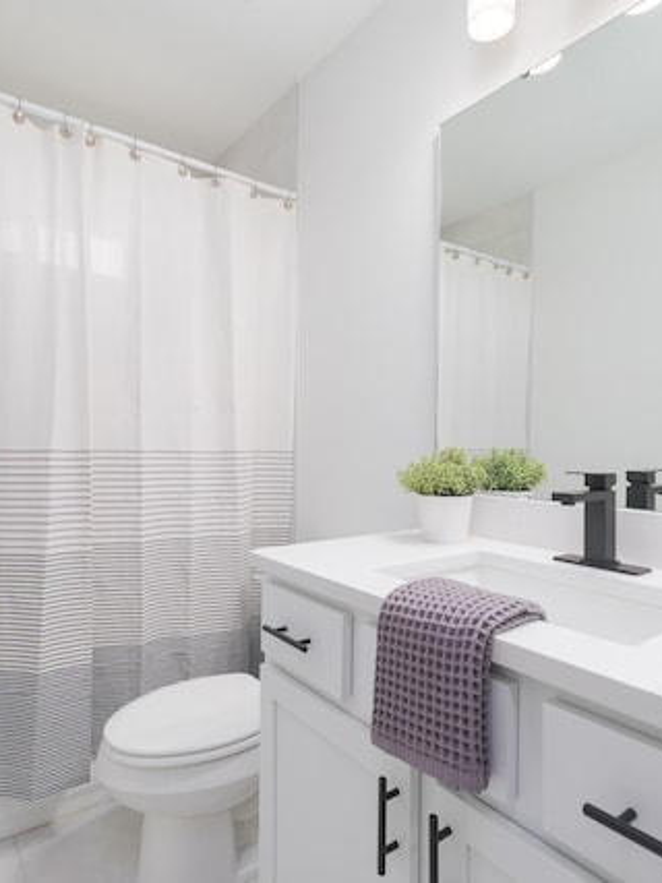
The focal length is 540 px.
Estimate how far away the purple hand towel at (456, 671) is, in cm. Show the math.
Edge pixels: (479, 587), (417, 770)
True size: about 24.6 cm
Apparent size = sqrt((479 - 417)^2 + (770 - 587)^2) = 193 px
Distance = focal length * true size / apparent size = 540 * 24.6 / 193 = 68.8 cm
